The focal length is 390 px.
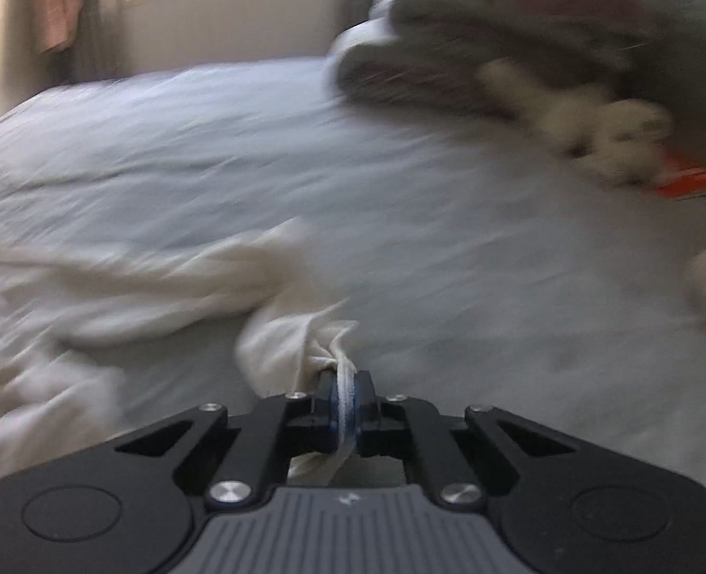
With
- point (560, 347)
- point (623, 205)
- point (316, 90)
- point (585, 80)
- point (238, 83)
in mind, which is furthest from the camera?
point (238, 83)

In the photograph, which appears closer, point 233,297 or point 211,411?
point 211,411

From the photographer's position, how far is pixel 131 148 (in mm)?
523

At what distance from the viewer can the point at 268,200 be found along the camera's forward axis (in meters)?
0.37

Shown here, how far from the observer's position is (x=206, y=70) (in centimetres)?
121.5

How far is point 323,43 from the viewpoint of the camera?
6.931 ft

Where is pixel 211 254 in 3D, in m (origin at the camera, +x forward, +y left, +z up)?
(0.245, 0.092, 0.021)

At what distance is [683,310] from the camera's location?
0.25m

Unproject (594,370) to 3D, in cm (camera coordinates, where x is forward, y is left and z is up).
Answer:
(21.1, -15.2, -5.3)

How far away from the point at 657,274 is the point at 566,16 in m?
0.43

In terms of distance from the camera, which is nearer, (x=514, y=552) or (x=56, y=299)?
(x=514, y=552)

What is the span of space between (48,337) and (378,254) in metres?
0.25

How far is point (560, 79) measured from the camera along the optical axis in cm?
61.9

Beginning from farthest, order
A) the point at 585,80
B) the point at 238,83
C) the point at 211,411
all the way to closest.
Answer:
the point at 238,83 → the point at 585,80 → the point at 211,411

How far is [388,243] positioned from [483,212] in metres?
0.12

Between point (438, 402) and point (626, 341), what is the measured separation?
0.516 feet

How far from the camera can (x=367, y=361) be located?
0.705 feet

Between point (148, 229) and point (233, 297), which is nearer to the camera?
point (233, 297)

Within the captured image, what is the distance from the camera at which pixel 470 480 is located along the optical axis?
0.200ft

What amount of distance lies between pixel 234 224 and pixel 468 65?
1.821ft

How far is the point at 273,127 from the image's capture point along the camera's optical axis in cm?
56.8

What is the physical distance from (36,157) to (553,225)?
0.85 m

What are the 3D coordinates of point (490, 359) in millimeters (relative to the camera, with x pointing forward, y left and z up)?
(219, -81, -42)
